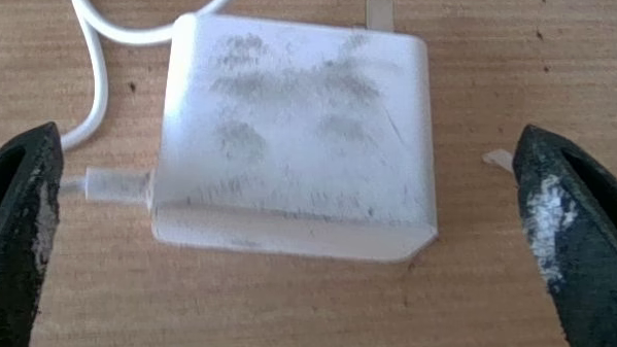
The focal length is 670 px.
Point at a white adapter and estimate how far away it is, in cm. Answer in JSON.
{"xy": [295, 172], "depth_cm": 13.2}
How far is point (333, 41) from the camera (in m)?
0.144
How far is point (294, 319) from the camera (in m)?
0.151
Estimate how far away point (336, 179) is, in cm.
13.2
